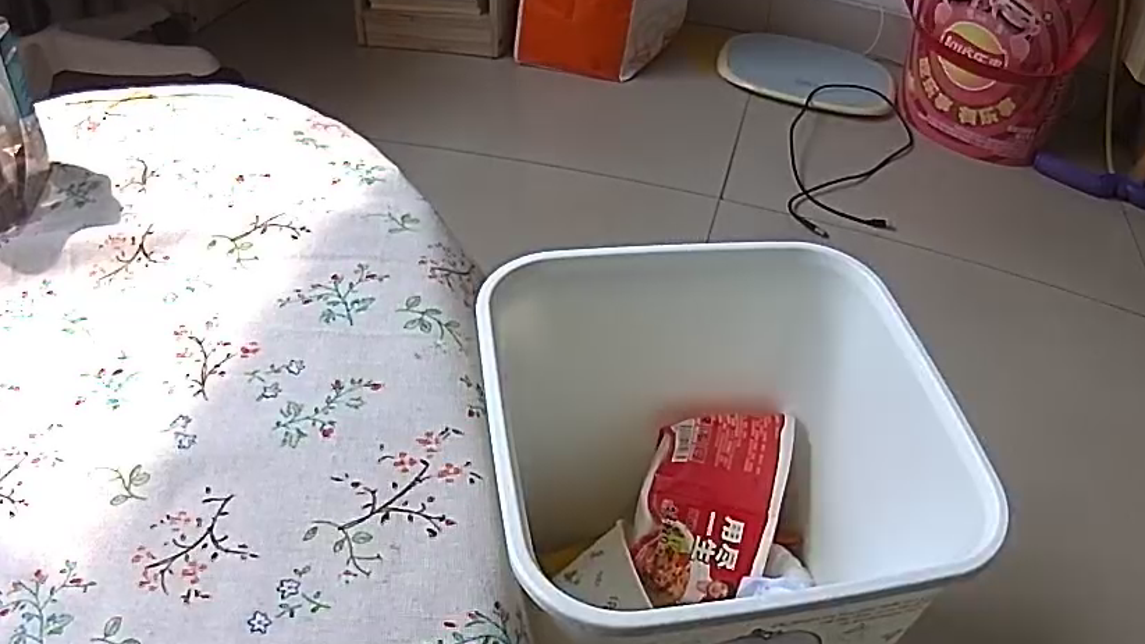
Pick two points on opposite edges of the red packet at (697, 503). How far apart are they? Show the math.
Actual size ≈ 8.9 cm
Opposite edges: (642, 489), (777, 523)
Size in pixels = √((777 − 642)² + (523 − 489)²) = 139 px
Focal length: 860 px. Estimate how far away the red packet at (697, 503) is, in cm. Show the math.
Distance from the camera = focal length × actual size ÷ size in pixels = 860 × 8.9 ÷ 139 = 55.1 cm
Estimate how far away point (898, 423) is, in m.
0.431
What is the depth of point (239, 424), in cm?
37.4
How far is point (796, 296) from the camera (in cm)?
48.0
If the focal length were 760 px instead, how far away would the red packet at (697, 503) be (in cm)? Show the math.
Distance from the camera = focal length × actual size ÷ size in pixels = 760 × 8.9 ÷ 139 = 48.7 cm
